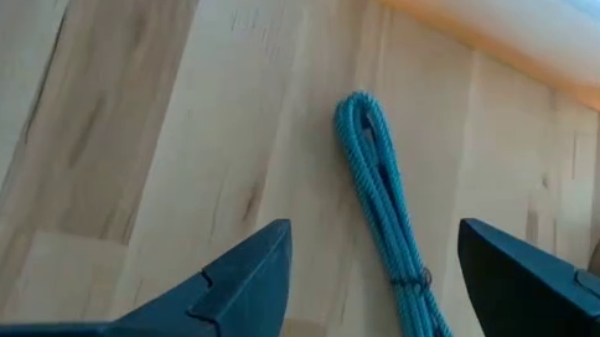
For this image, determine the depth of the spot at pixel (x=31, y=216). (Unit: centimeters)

15.3 cm

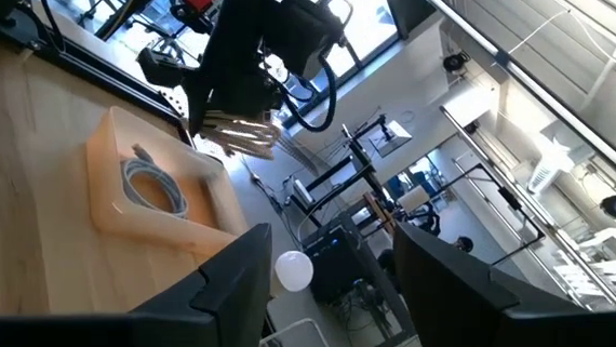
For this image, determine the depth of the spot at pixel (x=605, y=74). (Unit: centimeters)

306.6 cm

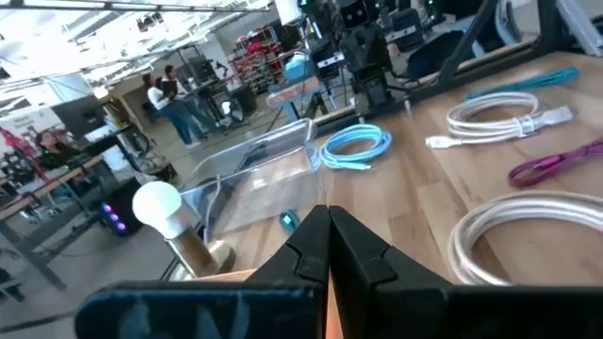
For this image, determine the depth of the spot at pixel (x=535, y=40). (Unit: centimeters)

66.9 cm

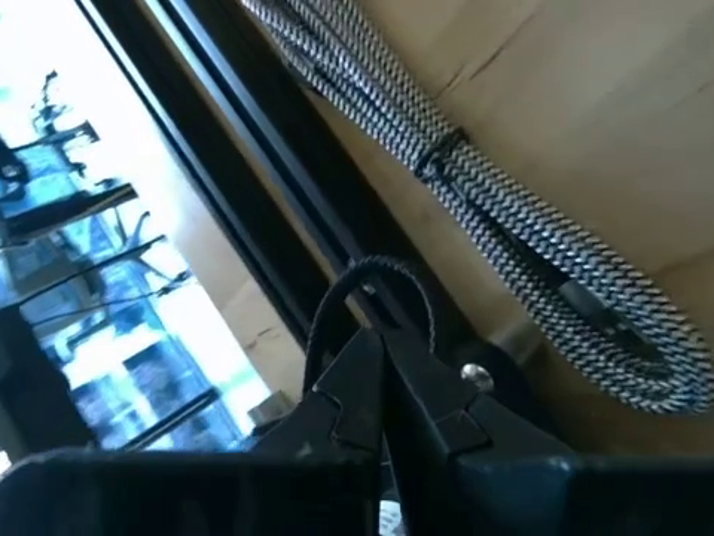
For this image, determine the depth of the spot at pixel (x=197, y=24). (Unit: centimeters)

17.8 cm

